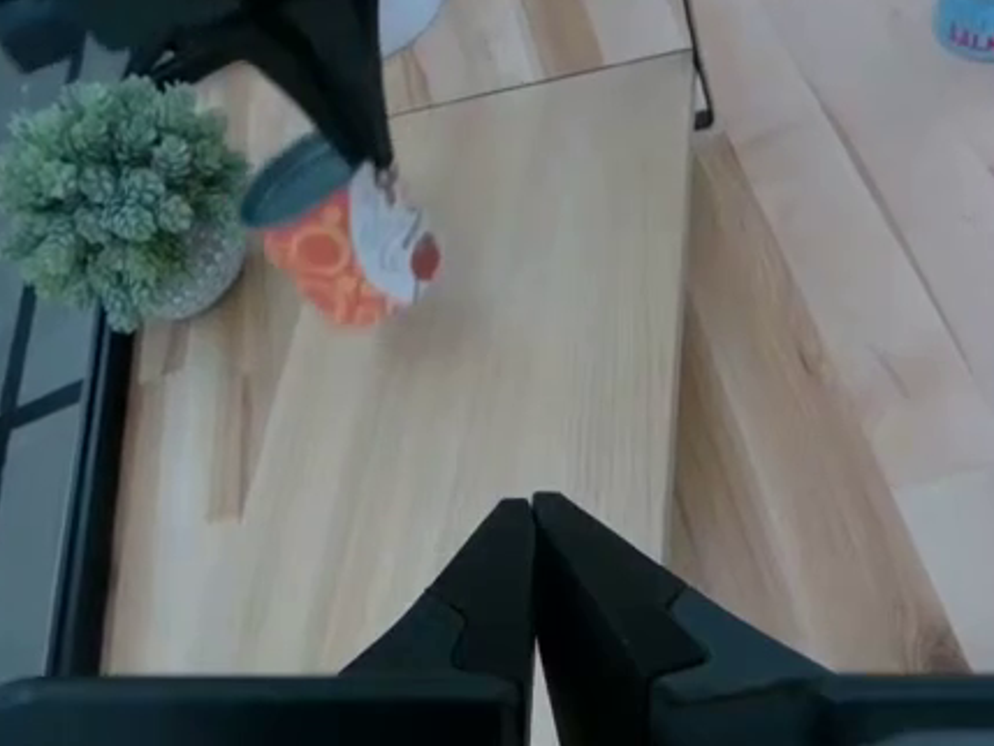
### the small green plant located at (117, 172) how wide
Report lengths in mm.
142 mm.

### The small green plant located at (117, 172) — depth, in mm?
404 mm.

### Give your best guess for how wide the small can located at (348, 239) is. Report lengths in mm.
52 mm.

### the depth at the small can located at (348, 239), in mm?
277 mm.

